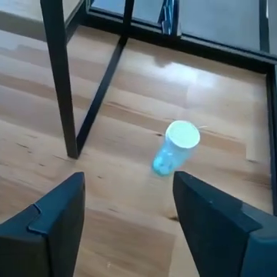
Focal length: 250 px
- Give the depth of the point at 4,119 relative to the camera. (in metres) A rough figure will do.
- around 0.25 metres
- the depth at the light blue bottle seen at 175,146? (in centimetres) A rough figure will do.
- around 20 centimetres
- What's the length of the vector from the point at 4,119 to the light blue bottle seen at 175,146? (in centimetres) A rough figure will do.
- around 18 centimetres
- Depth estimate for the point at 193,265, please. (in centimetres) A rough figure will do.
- around 21 centimetres
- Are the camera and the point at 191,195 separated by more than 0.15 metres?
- no
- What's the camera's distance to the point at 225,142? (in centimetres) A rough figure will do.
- around 29 centimetres
